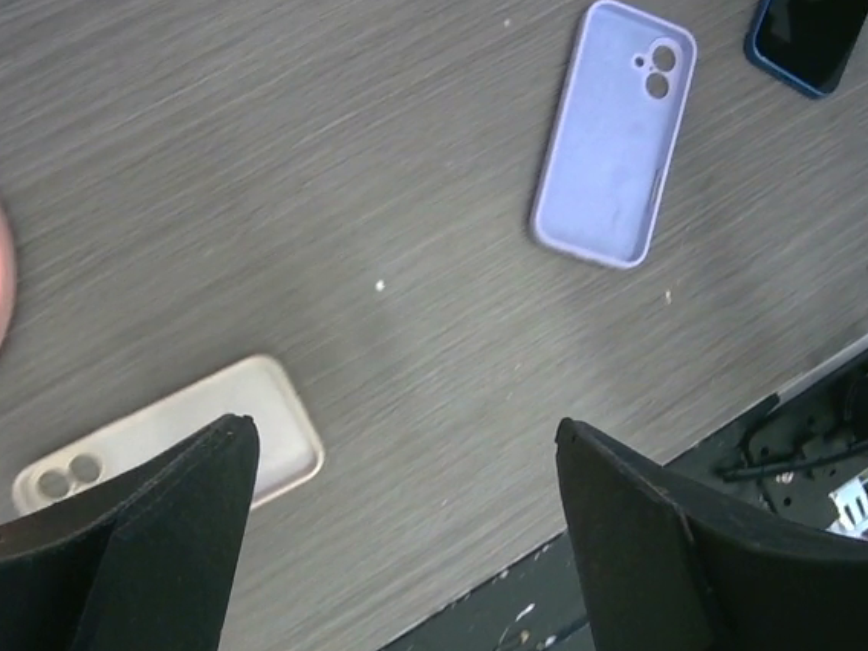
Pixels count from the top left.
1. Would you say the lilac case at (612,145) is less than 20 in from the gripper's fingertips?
Yep.
